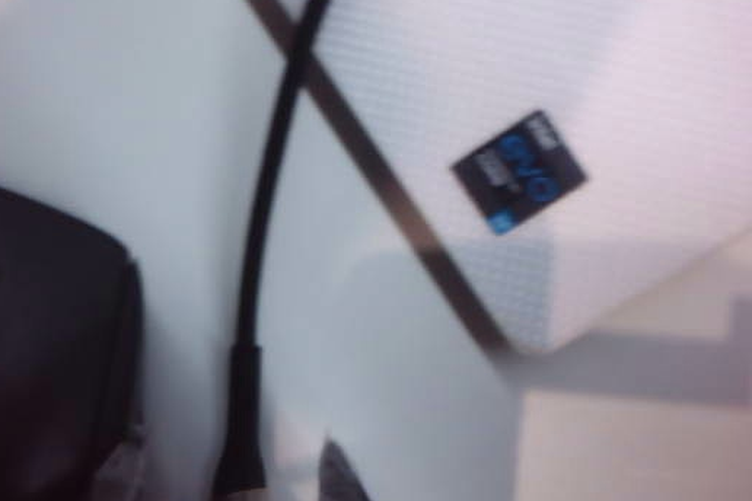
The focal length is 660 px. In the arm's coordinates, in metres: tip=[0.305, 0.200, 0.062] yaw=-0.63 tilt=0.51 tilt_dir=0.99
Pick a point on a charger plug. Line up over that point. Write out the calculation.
Charger plug: pixel (238, 460)
Spot straight below the gripper: (245, 400)
Error right in the image ≈ -0.001 m
Error up in the image ≈ -0.011 m
Image right, in the arm's axes = (cos(yaw), sin(yaw)) = (cos(-0.63), sin(-0.63)) = (0.808, -0.589)
Image up, in the arm's axes = (-sin(yaw), cos(yaw)) = (0.589, 0.808)
Move = error right × image right + error up × image up = -0.001 × (0.808, -0.589) + (-0.011) × (0.589, 0.808) = (-0.007, -0.008) m
Target = tip + move = (0.305, 0.200) + (-0.007, -0.008) = (0.298, 0.192) m
Length of the move = √((-0.007)² + (-0.008)²) = 0.011 m
Lined up before the move (within 0.02 m)? 0.011 < 0.02, so yes
